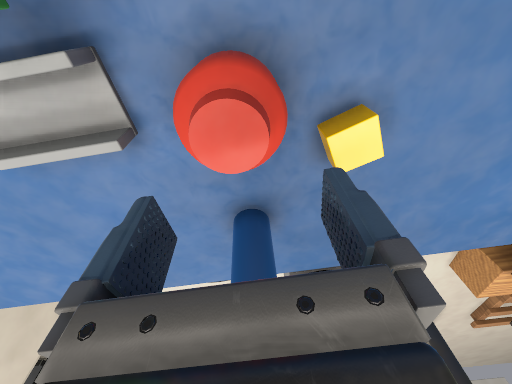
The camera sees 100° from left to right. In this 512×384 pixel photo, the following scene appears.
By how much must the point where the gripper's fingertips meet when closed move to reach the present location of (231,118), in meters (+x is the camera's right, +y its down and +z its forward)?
(-0.011, -0.066, 0.038)

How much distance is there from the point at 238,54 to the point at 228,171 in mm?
106

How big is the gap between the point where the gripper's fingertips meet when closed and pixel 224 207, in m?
0.220

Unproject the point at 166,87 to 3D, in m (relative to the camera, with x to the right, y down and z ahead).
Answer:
(-0.097, -0.113, 0.235)

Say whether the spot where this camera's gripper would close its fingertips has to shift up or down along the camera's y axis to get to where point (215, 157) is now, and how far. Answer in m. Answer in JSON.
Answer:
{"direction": "up", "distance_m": 0.039}

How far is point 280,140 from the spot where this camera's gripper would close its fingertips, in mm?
106

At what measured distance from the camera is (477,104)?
263mm

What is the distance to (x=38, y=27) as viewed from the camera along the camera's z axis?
19.9 cm

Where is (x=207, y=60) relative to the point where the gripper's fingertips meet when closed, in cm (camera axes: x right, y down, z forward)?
(-3.2, -11.7, 4.8)

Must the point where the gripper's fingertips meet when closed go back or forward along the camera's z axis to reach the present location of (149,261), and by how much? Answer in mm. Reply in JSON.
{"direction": "back", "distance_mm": 22}

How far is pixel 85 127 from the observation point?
24.9cm

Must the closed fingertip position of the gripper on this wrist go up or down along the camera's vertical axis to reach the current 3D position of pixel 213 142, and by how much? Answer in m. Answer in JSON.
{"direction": "up", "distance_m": 0.050}

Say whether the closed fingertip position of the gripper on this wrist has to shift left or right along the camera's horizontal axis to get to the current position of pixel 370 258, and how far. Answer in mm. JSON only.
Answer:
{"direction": "right", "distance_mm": 50}

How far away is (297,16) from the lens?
203mm

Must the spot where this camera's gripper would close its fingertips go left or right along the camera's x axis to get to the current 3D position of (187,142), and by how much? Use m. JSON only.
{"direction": "left", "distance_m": 0.056}

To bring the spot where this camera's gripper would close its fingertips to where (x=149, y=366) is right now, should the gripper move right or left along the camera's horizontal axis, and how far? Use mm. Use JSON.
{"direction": "left", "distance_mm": 17}

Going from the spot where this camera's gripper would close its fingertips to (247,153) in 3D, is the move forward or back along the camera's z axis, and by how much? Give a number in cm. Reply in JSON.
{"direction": "forward", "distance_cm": 5.8}

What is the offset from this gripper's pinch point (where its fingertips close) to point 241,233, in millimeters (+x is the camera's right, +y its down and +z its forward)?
(-13, 50, 180)

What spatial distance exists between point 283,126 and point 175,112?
3.85 inches

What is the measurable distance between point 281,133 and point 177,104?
0.096 m
